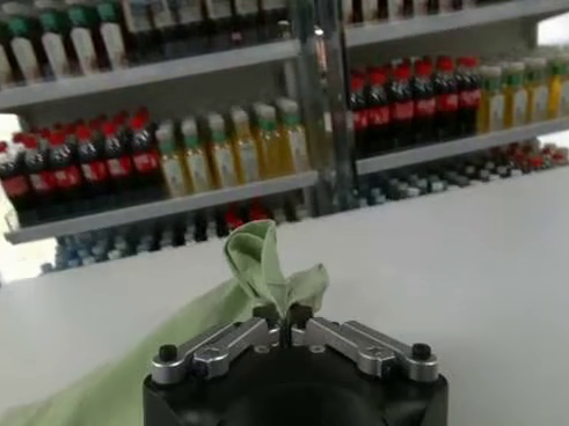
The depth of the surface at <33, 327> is 0.411 m.
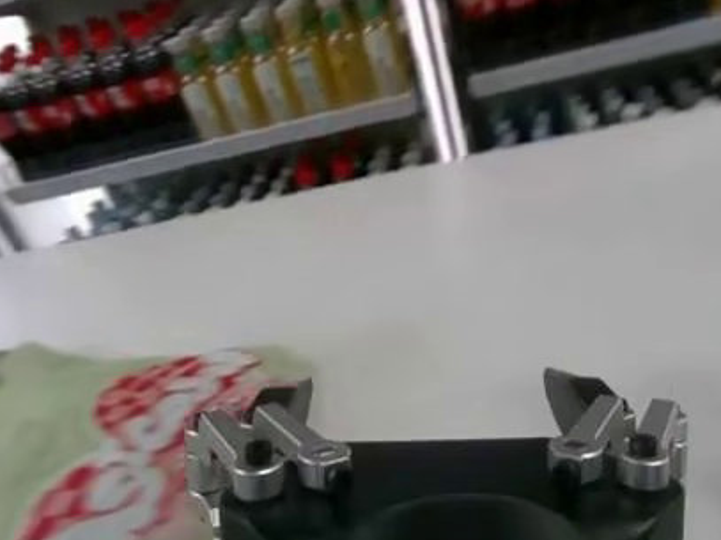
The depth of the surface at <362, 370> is 0.361 m.
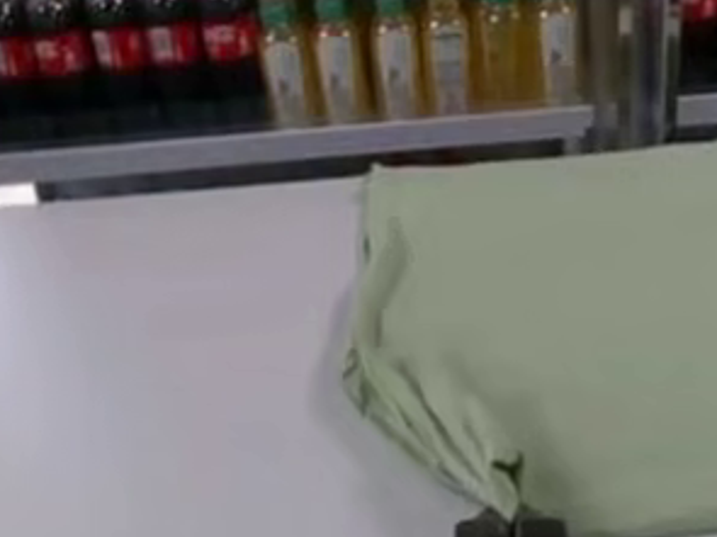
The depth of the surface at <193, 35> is 1.084 m.
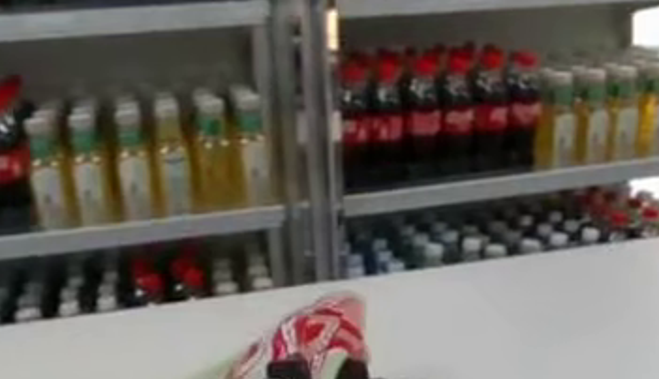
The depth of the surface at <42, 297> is 1.134 m.
